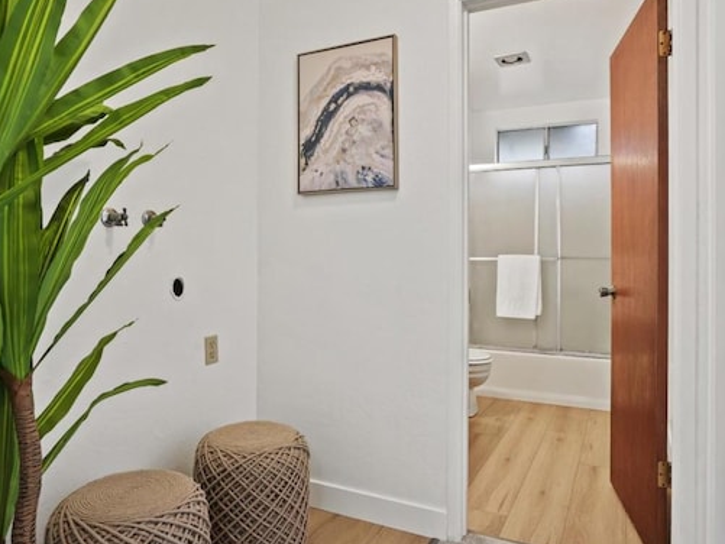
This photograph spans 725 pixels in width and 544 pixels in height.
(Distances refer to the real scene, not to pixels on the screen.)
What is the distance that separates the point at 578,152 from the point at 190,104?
3.37m

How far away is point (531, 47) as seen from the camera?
3130mm

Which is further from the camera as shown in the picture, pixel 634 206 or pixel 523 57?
pixel 523 57

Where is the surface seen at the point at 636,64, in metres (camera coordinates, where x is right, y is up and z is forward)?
(1.10, 0.84, 2.00)

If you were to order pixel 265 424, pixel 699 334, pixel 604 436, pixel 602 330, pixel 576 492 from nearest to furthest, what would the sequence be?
pixel 699 334
pixel 265 424
pixel 576 492
pixel 604 436
pixel 602 330

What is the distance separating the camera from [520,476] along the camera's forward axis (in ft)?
8.28

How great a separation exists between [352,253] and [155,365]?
875mm

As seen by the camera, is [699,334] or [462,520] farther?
[462,520]

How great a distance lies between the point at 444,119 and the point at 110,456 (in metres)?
1.68

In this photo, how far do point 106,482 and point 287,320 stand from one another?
100 centimetres

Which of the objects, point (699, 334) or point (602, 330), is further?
point (602, 330)

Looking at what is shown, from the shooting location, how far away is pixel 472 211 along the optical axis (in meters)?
4.40

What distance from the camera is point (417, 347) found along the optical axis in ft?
6.64

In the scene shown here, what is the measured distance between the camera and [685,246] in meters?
1.60

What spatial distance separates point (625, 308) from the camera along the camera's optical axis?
2.13 metres

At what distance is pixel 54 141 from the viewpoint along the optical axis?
1.02m

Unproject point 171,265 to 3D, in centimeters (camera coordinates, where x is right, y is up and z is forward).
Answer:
(-72, 3, 191)

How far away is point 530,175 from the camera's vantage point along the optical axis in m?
4.13

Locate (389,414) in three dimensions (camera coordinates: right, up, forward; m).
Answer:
(0.11, -0.58, 2.07)

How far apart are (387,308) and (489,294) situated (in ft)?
7.88

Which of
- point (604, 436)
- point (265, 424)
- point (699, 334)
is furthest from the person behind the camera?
point (604, 436)

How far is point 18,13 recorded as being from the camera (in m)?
0.70

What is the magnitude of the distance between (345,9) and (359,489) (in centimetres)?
204
